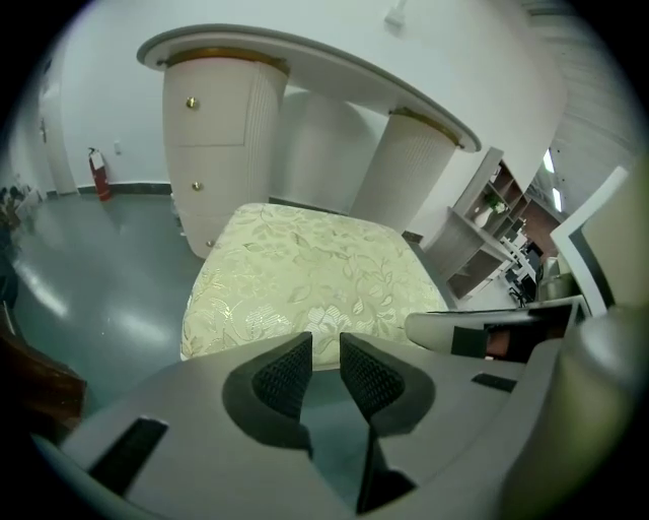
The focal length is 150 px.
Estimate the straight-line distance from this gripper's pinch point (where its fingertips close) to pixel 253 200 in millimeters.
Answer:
547

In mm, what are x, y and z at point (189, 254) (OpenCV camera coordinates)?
(-679, -19, 607)

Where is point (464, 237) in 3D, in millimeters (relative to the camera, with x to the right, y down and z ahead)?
(1104, -168, 974)

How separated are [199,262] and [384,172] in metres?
0.897

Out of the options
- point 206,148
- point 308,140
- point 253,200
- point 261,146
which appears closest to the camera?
point 206,148

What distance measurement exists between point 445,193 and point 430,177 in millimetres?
820

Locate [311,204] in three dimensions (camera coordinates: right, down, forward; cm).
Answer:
(-10.5, -37.9, 104.7)

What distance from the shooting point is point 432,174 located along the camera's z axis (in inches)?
18.34

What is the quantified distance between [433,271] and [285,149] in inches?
55.56

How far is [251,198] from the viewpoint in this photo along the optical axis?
49.7 centimetres

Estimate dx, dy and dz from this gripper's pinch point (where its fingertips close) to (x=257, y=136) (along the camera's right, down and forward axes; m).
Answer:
(-0.214, -0.414, 0.251)

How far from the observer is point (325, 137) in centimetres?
74.3

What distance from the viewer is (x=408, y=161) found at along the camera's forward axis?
1.500ft

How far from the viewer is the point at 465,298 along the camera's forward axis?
1.299 metres

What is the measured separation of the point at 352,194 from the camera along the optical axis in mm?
1018

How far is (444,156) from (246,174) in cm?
69.2

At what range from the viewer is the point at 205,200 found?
41.3 centimetres

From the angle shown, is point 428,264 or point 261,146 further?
point 428,264

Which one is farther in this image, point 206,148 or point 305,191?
point 305,191

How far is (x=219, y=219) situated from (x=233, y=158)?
0.225m

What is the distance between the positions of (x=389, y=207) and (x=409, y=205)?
8.2cm

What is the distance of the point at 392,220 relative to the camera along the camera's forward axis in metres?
0.619

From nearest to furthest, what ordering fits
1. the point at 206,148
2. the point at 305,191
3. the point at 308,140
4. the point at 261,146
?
the point at 206,148 → the point at 261,146 → the point at 308,140 → the point at 305,191

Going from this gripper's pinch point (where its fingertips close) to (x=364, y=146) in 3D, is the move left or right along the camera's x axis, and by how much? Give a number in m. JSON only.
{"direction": "right", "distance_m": 0.220}

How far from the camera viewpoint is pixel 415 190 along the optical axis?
516mm

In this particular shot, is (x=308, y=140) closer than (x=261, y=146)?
No
